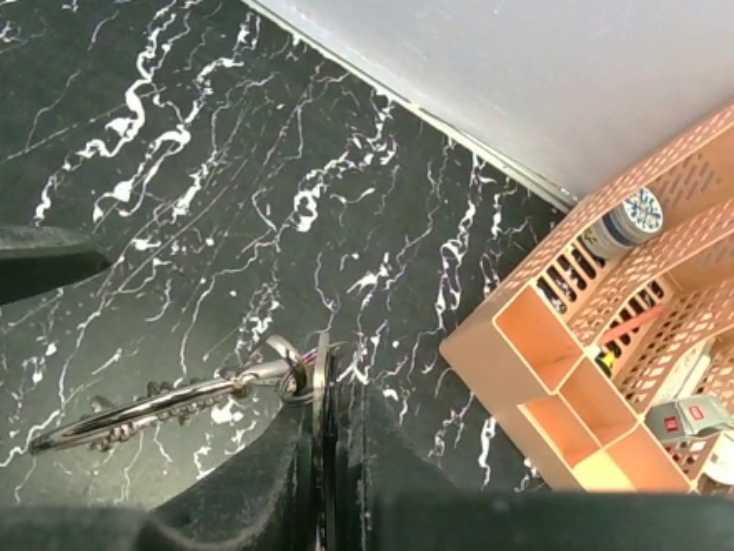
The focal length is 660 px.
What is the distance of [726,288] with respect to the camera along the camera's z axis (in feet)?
2.303

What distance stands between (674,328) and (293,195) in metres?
0.434

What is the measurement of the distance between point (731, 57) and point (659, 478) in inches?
15.39

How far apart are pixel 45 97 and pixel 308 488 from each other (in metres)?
0.536

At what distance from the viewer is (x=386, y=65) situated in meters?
0.710

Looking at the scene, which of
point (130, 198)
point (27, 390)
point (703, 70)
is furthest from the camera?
point (703, 70)

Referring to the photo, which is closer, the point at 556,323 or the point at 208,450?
the point at 208,450

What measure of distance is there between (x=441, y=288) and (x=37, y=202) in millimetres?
363

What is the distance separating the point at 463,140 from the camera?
2.412 ft

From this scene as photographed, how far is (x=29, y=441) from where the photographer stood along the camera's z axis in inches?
17.48

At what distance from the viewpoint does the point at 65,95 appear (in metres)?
0.551

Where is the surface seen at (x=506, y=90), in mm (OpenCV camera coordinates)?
(148, -194, 704)

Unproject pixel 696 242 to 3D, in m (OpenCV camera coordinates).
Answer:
(0.321, -0.032, 0.635)

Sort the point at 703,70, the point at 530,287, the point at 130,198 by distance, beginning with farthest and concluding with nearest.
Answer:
1. the point at 703,70
2. the point at 530,287
3. the point at 130,198

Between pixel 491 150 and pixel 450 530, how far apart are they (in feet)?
2.437

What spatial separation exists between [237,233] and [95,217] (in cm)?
11.5

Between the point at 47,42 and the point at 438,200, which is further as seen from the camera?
the point at 438,200

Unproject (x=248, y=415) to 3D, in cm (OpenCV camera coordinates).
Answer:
(-9.5, 11.2, 51.9)

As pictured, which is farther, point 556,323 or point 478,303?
point 478,303

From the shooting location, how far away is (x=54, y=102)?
0.544 metres

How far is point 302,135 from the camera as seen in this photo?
64.2cm

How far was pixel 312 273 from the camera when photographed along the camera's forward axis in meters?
0.591

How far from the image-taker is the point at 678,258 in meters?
0.631
